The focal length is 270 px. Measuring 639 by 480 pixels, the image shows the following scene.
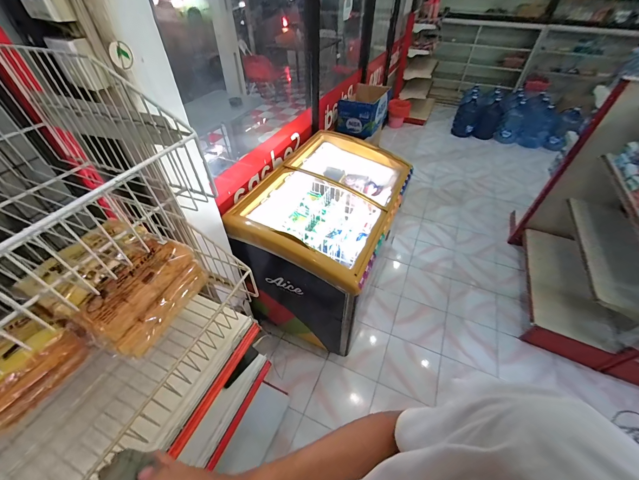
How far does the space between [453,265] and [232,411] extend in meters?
1.688

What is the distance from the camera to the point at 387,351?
1501 mm

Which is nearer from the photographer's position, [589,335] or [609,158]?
[589,335]

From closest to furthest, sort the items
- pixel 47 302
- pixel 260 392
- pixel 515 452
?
pixel 515 452
pixel 47 302
pixel 260 392

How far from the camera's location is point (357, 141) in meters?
1.581

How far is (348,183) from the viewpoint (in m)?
1.753

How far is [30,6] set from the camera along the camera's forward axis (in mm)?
490

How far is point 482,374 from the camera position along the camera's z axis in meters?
1.444

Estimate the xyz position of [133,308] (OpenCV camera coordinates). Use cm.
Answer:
(-35.9, 13.3, 51.9)

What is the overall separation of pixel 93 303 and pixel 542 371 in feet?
6.780

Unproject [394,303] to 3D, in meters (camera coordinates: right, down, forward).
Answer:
(0.494, 0.418, 1.761)

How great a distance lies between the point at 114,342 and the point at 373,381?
4.252ft

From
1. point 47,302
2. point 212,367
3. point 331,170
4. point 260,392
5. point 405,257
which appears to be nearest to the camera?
point 47,302

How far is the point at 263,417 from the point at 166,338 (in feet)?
2.898

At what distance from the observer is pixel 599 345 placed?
4.482ft

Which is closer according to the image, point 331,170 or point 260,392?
point 260,392

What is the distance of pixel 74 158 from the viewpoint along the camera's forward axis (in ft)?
1.911

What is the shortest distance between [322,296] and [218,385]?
0.836 m

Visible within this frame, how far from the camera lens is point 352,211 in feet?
5.223

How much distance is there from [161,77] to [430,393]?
1.690 m

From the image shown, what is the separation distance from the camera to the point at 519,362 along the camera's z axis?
1529 mm

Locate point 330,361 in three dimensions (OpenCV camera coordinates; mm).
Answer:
(61, 665, 1475)

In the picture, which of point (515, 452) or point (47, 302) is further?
point (47, 302)
